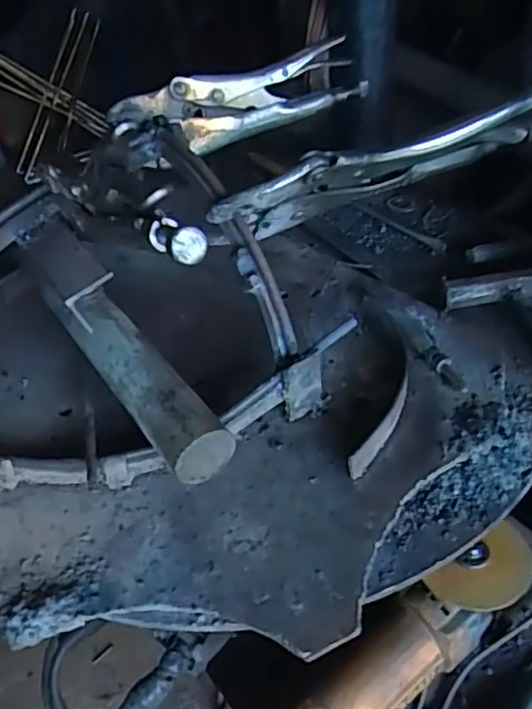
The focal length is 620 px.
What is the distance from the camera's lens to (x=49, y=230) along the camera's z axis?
13.37 inches

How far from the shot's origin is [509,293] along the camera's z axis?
16.88 inches

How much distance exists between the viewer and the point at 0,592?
0.947 ft

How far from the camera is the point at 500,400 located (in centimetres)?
34.5

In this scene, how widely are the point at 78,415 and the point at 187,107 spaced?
0.207m

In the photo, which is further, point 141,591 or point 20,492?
point 20,492

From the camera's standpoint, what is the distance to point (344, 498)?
0.307m

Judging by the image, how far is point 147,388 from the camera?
0.315m

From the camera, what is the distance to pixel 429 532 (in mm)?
316

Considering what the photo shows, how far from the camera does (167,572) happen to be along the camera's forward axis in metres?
0.288

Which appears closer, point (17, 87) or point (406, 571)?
point (406, 571)

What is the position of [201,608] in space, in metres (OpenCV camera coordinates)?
(-0.028, 0.111, 0.275)

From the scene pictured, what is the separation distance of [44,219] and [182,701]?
3.090 ft

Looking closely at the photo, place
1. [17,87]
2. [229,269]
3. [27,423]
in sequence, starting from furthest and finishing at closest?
[17,87], [229,269], [27,423]

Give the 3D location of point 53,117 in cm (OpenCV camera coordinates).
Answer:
(-77.5, -86.4, 227.2)

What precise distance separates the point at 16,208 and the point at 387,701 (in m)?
0.435

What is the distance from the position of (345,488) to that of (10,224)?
22.3 cm

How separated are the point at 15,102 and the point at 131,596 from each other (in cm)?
239.5

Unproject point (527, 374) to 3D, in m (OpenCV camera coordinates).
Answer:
(0.165, 0.012, 0.388)

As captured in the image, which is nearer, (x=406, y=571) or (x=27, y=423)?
(x=406, y=571)

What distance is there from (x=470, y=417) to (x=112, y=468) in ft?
0.623

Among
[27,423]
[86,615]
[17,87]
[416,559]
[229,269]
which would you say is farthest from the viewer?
[17,87]

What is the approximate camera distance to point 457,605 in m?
0.505
